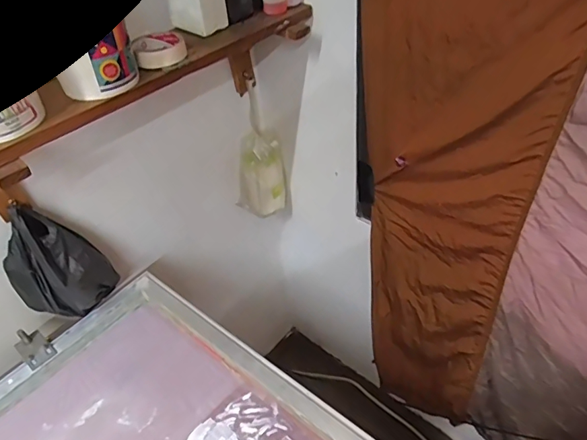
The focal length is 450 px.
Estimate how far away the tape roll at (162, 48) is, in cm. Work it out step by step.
Opposite edges: (131, 48), (187, 49)
Actual size ~ 8.7 cm
Apparent size = sqrt((187 - 131)**2 + (49 - 48)**2) = 56 px
Distance = focal length * actual size / apparent size = 450 * 8.7 / 56 = 69.9 cm
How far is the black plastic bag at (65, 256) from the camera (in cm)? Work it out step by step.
Opposite edges: (9, 219), (119, 280)
Actual size ~ 22.5 cm
Apparent size = sqrt((119 - 9)**2 + (280 - 219)**2) = 126 px
Distance = focal length * actual size / apparent size = 450 * 22.5 / 126 = 80.4 cm
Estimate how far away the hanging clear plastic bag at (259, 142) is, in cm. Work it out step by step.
Opposite edges: (253, 78), (250, 211)
Actual size ~ 33.9 cm
Apparent size = sqrt((253 - 250)**2 + (211 - 78)**2) = 133 px
Distance = focal length * actual size / apparent size = 450 * 33.9 / 133 = 114.7 cm
